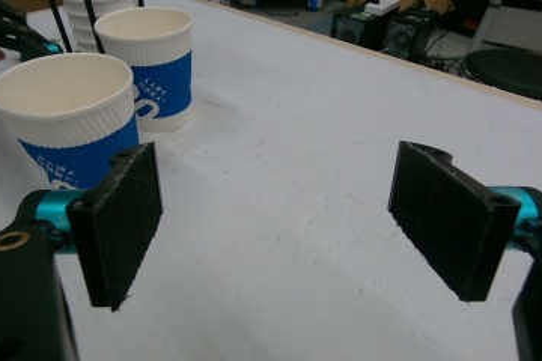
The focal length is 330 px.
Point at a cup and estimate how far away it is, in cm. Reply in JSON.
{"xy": [60, 97], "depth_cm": 22.1}
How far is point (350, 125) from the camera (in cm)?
32.5
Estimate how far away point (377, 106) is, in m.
0.35
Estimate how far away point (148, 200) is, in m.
0.10
